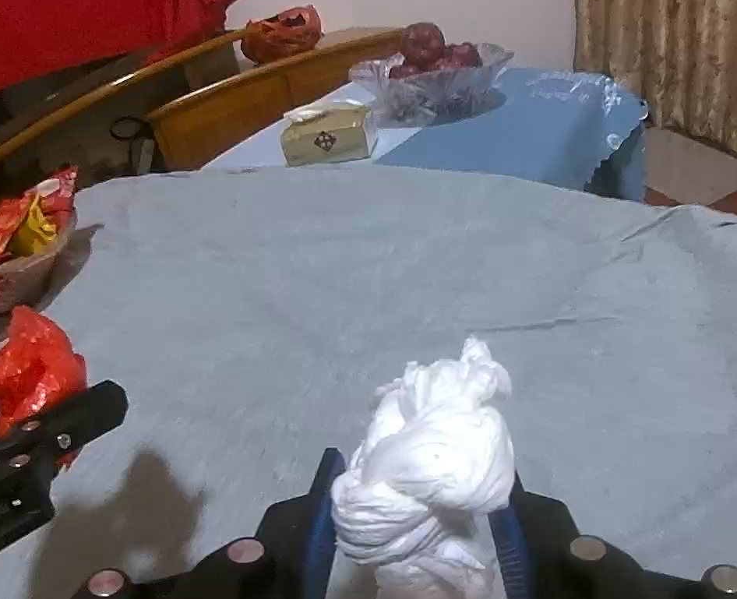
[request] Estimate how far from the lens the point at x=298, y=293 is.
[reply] ~39.8 cm.
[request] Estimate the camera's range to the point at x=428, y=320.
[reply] ~33.6 cm.
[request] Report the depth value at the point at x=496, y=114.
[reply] ~68.2 cm.
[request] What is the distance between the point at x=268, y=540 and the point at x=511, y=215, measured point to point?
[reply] ~38.8 cm.
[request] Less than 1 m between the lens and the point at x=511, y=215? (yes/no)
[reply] Yes.
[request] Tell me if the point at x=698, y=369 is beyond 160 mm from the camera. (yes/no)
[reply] Yes.
